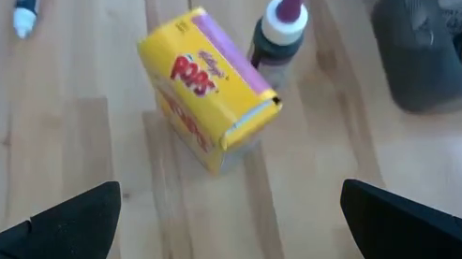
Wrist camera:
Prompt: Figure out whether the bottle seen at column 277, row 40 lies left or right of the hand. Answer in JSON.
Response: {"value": "right"}

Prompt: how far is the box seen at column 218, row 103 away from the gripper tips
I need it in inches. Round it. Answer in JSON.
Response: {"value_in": 2}

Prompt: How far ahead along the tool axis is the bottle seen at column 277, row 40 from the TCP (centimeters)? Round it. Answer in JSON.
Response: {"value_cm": 12}

